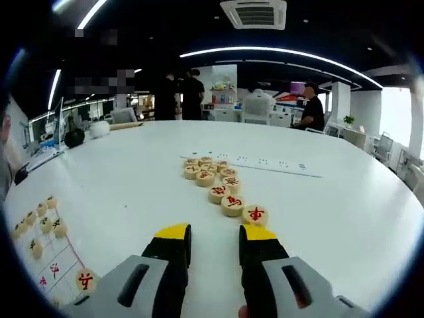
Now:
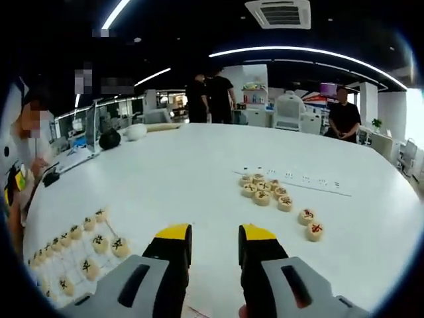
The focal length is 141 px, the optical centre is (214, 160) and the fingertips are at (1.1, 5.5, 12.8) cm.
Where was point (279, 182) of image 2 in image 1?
[229, 164]
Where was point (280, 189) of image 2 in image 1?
[228, 170]
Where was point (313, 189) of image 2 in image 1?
[273, 170]
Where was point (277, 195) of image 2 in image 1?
[223, 175]
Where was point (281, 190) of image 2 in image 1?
[229, 171]
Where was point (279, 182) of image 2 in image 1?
[228, 164]
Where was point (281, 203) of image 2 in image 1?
[226, 184]
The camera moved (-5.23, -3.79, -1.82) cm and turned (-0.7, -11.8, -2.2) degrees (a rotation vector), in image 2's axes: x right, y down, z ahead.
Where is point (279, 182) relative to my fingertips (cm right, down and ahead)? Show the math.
Match in image 1: (229, 164)
Lens distortion: too large to triangulate
Estimated depth: about 26.4 cm
Right of the camera: about 13.5 cm
Down from the camera: about 4.5 cm
Offset = (right, down, depth) - fingertips = (13.5, 4.5, 26.4) - (1.1, 5.5, 12.8) = (12.4, -1.0, 13.6) cm
Would the fingertips close on that exact spot? no
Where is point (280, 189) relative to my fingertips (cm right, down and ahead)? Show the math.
Match in image 1: (228, 170)
Lens distortion: too large to triangulate
Estimated depth: about 23.1 cm
Right of the camera: about 12.0 cm
Down from the camera: about 5.1 cm
Offset = (right, down, depth) - fingertips = (12.0, 5.1, 23.1) - (1.1, 5.5, 12.8) = (10.9, -0.4, 10.3) cm
Would the fingertips close on that exact spot? no
